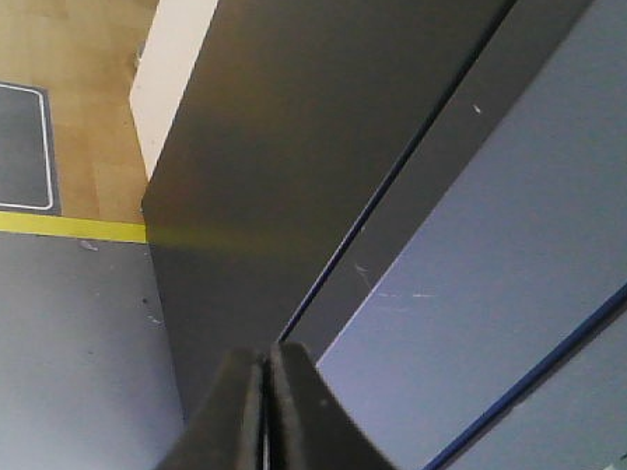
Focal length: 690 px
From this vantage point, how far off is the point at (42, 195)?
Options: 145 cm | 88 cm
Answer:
145 cm
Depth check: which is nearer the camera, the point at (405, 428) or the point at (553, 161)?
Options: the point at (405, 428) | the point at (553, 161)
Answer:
the point at (553, 161)
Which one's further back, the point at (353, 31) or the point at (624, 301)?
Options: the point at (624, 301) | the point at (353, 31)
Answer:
the point at (624, 301)
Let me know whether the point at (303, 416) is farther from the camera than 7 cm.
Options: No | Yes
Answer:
Yes
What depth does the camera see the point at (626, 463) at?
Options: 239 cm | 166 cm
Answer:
166 cm
